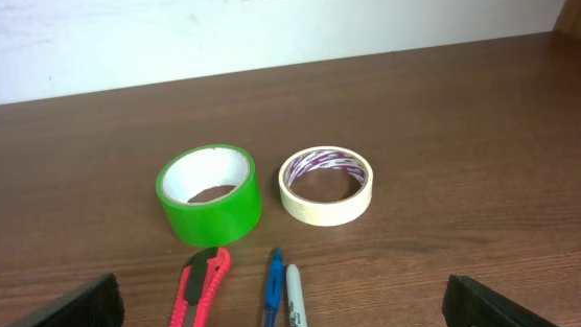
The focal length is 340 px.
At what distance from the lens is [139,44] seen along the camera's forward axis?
55.8 centimetres

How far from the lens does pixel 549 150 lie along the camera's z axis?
0.366m

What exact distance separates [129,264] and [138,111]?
300 millimetres

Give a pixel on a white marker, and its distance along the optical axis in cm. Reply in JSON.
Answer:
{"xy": [295, 314], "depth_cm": 23.6}

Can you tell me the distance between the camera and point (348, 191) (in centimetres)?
34.3

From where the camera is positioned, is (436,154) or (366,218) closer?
(366,218)

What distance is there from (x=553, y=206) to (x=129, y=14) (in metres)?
0.604

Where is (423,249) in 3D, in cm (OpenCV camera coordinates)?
(11.1, 7.1, 28.3)

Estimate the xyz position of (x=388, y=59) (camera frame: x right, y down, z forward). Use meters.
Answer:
(0.170, -0.181, 0.592)

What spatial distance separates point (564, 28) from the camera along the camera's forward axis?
1.993 ft

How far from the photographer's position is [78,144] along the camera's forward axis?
1.506ft

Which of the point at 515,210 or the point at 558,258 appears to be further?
the point at 515,210

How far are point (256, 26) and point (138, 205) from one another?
357mm

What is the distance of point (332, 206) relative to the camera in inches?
11.72

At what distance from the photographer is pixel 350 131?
428 mm

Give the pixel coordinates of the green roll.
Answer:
[211,193]

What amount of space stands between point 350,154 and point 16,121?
0.534m

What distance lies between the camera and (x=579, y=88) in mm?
461
